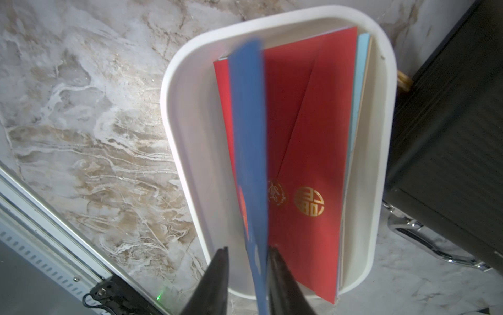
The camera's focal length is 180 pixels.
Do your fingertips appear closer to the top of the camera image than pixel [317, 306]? yes
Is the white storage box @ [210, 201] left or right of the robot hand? left
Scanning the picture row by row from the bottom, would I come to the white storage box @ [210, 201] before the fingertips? no
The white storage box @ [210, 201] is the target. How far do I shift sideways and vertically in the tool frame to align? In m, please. left: 0.041 m, then down: 0.036 m
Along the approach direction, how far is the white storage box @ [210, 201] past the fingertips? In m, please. about 0.085 m
